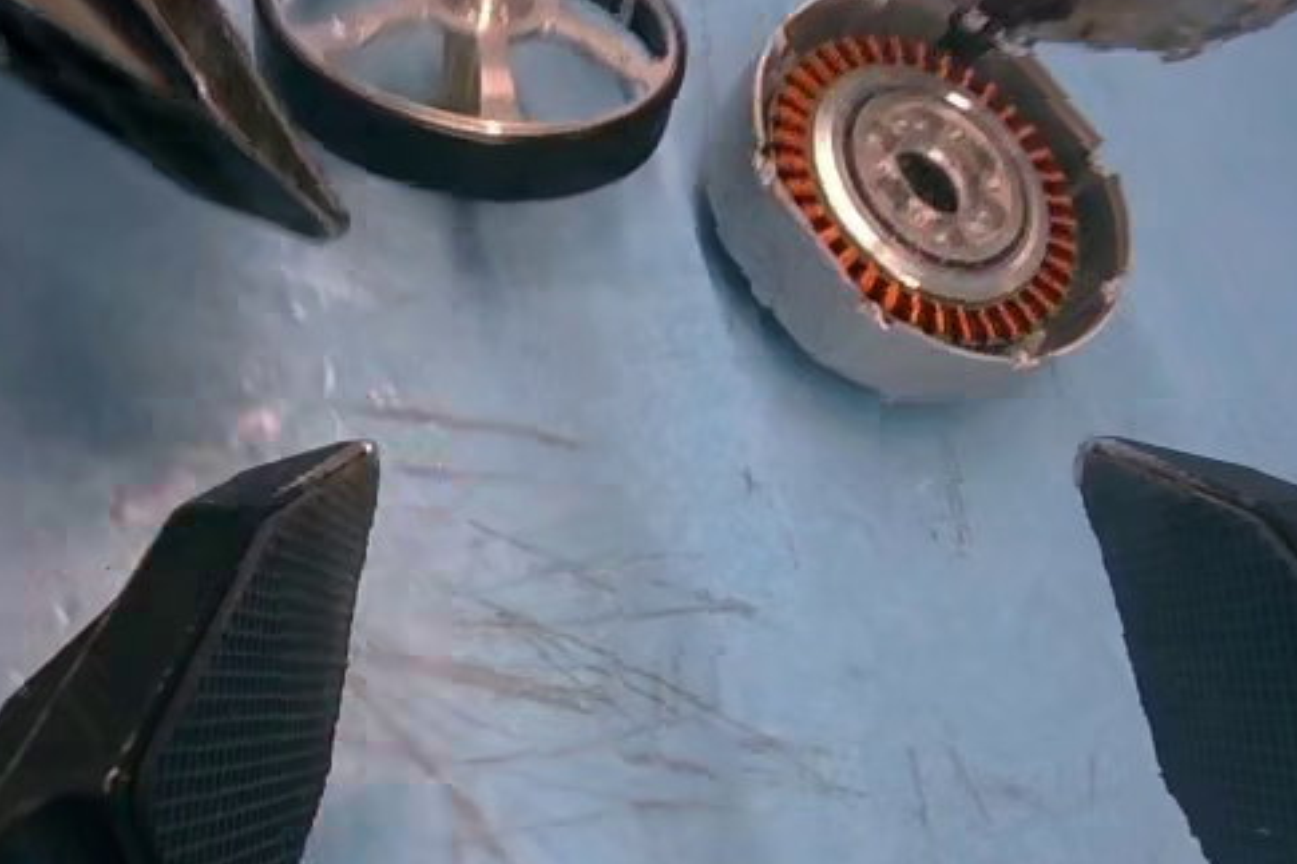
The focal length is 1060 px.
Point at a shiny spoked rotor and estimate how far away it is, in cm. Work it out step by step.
Position in the image: (466, 46)
Endpoints: (260, 28), (683, 67)
Size in pixels = sqrt((683 - 260)^2 + (67 - 28)^2) = 425 px
Real size: about 7.9 cm
Depth = focal length * real size / size in pixels = 1060 * 7.9 / 425 = 19.7 cm
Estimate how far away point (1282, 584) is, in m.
0.073
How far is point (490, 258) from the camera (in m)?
0.216
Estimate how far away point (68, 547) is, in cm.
16.6
